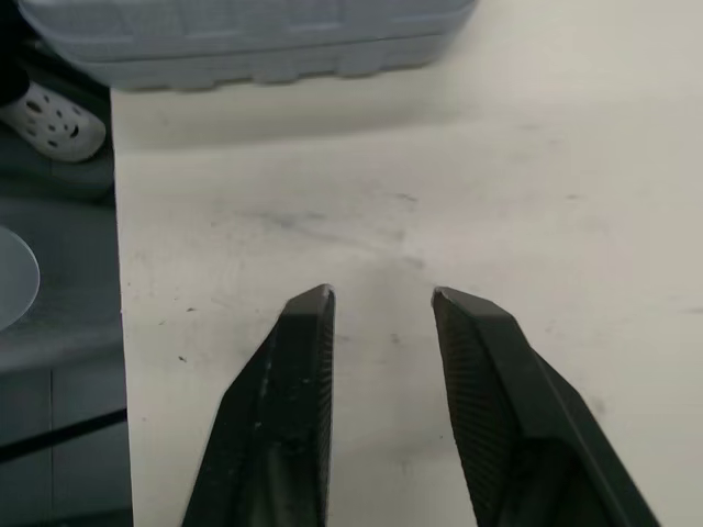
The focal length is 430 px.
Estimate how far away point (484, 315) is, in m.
0.075
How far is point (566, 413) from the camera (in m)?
0.060
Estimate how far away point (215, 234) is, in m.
0.136
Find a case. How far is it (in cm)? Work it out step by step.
Pixel: (243, 37)
Opposite edges: (49, 45), (446, 45)
Size in the image = 446 − 49 = 397 px
Real size ≈ 11.1 cm
Depth = focal length × real size / size in the image = 430 × 11.1 / 397 = 12.0 cm
